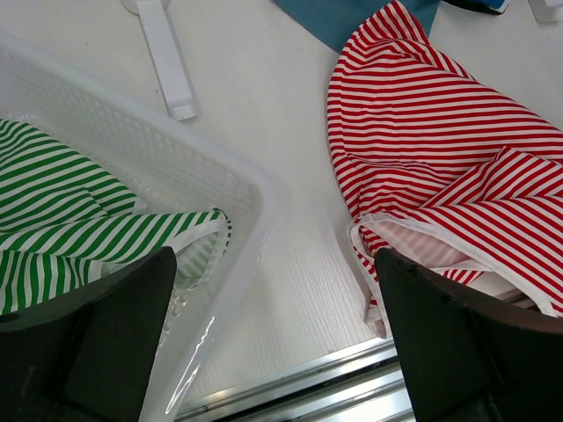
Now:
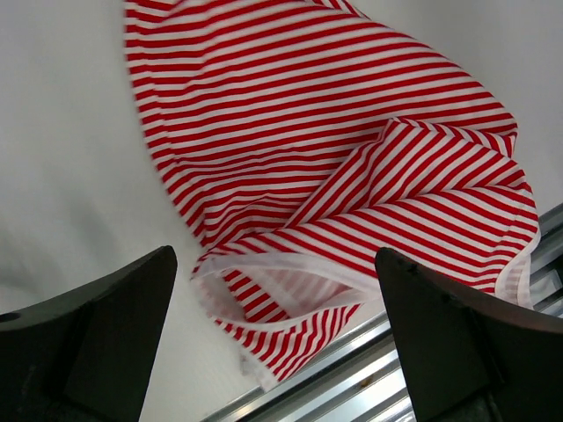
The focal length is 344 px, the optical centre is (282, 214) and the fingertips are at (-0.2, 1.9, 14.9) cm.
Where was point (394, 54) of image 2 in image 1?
[505, 109]
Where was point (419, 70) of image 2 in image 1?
[522, 121]
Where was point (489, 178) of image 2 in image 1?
out of view
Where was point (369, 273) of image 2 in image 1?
[484, 249]
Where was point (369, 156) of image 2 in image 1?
[485, 170]
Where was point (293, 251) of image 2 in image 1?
[428, 222]
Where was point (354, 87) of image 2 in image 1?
[475, 127]
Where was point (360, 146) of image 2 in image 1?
[476, 166]
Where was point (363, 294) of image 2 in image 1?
[480, 264]
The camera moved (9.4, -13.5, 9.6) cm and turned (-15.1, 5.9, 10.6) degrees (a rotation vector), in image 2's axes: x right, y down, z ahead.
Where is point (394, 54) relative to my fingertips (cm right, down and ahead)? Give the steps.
In image 1: (505, 109)
Lens distortion: small
With the camera's turn undone = (505, 109) rotated by (15.1, -5.9, -10.6) degrees = (451, -32)
Disparity in y = -32 − 54 = -86 px
Pixels from centre = -32 − 214 = -246 px
Depth = (focal length × move down − pixels from centre × move ahead) / disparity = (344 × (-13.5) − (-246) × 9.6) / (-86) = (-4644 − (-2361.6)) / (-86) = -2282.4 / (-86) = 26.5 cm
Right of the camera ≈ 8.7 cm
Down from the camera ≈ -12.5 cm
Offset = (right, down, depth) − fingertips = (8.7, -12.5, 26.5) − (-0.2, 1.9, 14.9) = (8.9, -14.4, 11.6) cm
Between the fingers? no
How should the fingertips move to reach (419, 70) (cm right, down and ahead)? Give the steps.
In image 1: (522, 121)
Lens distortion: small
With the camera's turn undone = (522, 121) rotated by (15.1, -5.9, -10.6) degrees = (469, -20)
Disparity in y = -20 − 70 = -90 px
Pixels from centre = -20 − 214 = -234 px
Depth = (focal length × move down − pixels from centre × move ahead) / disparity = (344 × (-13.5) − (-234) × 9.6) / (-90) = (-4644 − (-2246.4)) / (-90) = -2397.6 / (-90) = 26.6 cm
Right of the camera = (x − centre x) × depth / focal length = (419 − 282) × 26.6 / 344 = 10.6 cm
Down from the camera = (y − centre y) × depth / focal length = (70 − 214) × 26.6 / 344 = -11.1 cm
Offset = (right, down, depth) − fingertips = (10.6, -11.1, 26.6) − (-0.2, 1.9, 14.9) = (10.8, -13.0, 11.7) cm
Between the fingers? no
